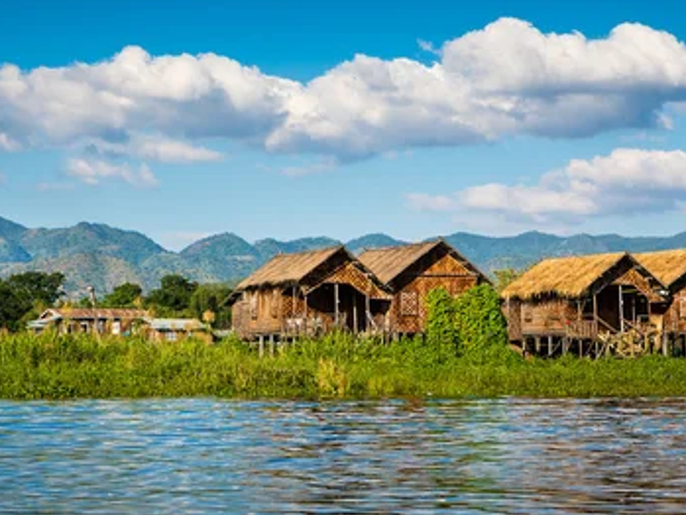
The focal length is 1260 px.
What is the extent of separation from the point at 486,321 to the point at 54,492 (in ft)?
124

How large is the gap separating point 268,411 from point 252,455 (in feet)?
31.0

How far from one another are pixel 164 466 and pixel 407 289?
42124 millimetres

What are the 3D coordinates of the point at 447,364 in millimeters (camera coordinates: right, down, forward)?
(3505, 3612, 42655)

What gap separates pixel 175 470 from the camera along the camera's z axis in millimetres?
17313

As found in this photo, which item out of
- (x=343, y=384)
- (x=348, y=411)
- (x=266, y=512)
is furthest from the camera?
(x=343, y=384)

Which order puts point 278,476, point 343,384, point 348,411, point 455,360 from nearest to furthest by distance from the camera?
point 278,476 < point 348,411 < point 343,384 < point 455,360

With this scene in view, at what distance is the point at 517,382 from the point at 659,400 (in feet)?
15.2

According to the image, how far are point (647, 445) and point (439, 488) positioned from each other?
286 inches

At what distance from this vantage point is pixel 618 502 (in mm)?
14264

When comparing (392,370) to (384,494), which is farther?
(392,370)

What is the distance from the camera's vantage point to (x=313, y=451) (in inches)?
794

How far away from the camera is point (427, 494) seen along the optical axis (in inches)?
584

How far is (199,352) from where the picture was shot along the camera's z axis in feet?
123

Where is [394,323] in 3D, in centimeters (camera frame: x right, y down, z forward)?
(238, 307, 5897)

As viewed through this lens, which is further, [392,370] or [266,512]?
[392,370]

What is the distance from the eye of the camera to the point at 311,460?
735 inches

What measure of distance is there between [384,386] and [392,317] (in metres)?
23.5

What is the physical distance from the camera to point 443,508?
538 inches

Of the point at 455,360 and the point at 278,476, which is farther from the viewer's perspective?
the point at 455,360

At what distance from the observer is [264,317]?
60.0 m

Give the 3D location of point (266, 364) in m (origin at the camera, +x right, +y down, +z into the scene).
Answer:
(-2.24, 3.13, 36.76)

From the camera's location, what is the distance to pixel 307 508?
13.7 m
